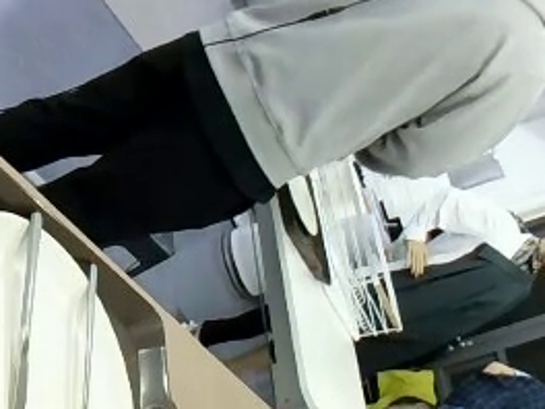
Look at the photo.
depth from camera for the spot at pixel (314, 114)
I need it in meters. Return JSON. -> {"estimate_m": 1.25}
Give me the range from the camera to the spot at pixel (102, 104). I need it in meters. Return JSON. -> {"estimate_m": 1.38}
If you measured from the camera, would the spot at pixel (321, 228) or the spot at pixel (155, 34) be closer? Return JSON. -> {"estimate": "spot at pixel (321, 228)"}
